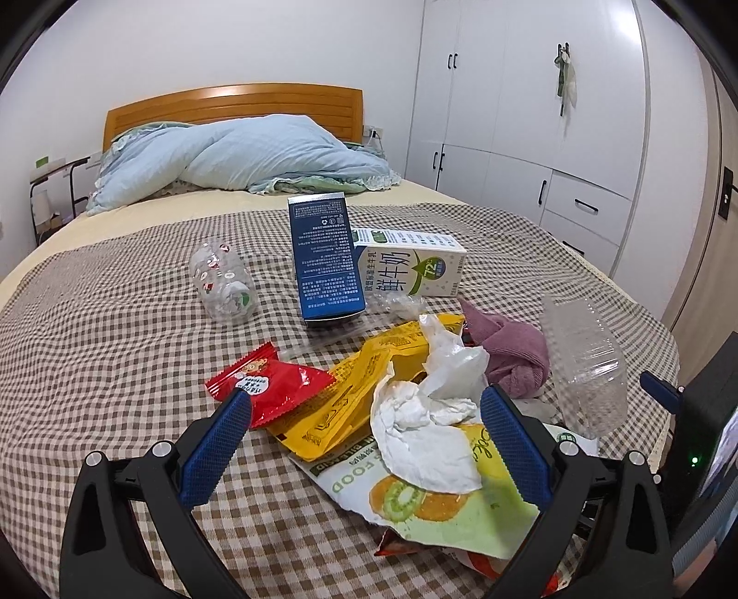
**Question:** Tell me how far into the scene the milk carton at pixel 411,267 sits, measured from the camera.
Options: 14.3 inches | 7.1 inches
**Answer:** 14.3 inches

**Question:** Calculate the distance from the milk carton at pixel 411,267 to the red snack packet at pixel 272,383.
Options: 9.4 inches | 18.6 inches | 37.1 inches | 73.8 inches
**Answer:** 9.4 inches

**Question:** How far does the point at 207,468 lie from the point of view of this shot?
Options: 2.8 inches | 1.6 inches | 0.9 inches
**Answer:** 2.8 inches

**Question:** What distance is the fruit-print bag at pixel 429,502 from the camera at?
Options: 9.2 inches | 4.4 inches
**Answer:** 4.4 inches

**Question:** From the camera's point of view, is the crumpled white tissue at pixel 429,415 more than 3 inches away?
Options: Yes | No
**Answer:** Yes

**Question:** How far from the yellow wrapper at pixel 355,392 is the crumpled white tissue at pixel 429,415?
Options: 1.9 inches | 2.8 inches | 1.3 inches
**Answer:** 1.9 inches

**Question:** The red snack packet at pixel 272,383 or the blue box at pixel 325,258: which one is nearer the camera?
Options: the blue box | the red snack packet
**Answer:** the red snack packet

